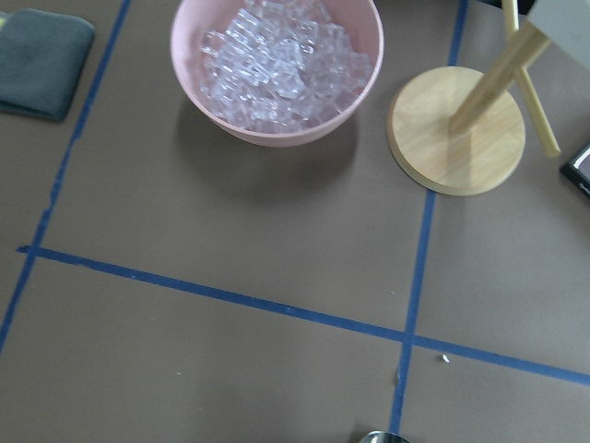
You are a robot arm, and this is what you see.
Work out how far the spot at x=551, y=257 is from the camera's viewpoint.
That's 44.2 centimetres.
How far is the spot at x=302, y=182 from me, looking through this camera?
46.4 centimetres, roughly.
The spot at x=283, y=131 is how far from the spot at x=464, y=285?
That's roughly 24.1 centimetres.
